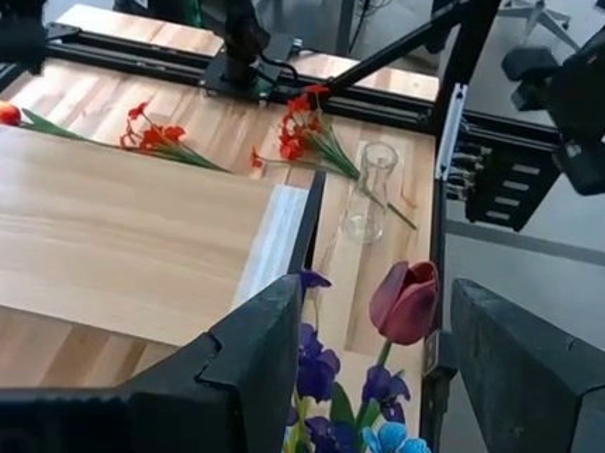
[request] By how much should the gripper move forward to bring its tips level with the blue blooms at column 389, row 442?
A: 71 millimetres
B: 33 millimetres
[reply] A
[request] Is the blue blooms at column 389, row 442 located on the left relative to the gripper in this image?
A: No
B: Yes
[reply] A
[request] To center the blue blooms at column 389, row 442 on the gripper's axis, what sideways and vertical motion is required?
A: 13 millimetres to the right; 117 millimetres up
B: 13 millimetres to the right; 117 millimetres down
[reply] B
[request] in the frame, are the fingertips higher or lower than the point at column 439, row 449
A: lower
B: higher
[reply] B
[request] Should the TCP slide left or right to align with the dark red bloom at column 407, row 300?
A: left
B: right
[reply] B
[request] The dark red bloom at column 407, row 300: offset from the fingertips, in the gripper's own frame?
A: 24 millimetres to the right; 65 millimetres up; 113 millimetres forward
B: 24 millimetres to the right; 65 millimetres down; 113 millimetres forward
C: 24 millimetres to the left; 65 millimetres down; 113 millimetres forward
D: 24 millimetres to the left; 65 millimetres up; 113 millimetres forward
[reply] B
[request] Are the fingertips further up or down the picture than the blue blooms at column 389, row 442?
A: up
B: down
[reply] A
